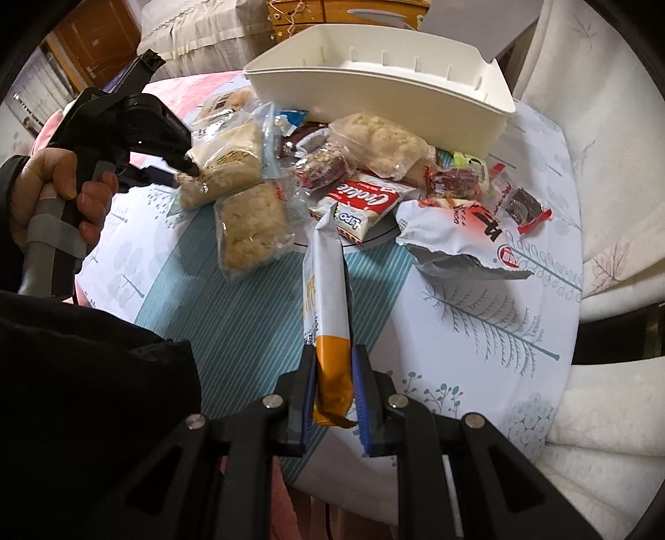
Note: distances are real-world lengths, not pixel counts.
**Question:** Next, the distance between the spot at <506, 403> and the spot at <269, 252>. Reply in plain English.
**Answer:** Estimated: 230 mm.

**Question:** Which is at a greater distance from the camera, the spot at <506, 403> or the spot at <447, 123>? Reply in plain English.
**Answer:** It would be the spot at <447, 123>.

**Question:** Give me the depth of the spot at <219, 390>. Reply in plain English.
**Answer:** Depth: 181 mm.

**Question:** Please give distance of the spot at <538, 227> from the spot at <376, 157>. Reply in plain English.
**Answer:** They're about 190 mm apart.

